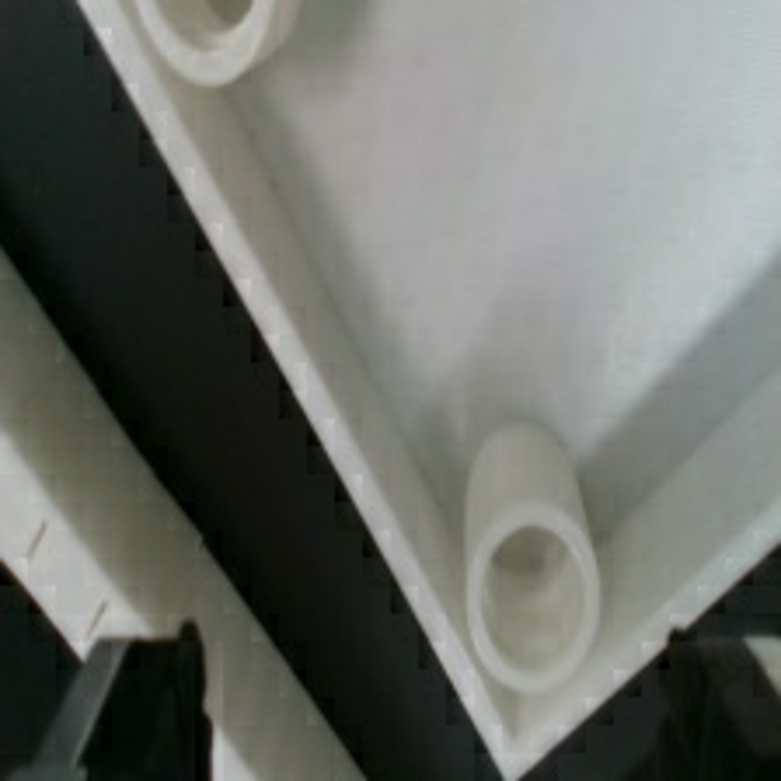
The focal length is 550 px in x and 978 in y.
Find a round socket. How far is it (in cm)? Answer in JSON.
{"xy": [531, 559], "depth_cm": 16.4}
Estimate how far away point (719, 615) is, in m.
0.162
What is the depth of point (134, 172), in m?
0.148
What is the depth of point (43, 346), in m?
0.157
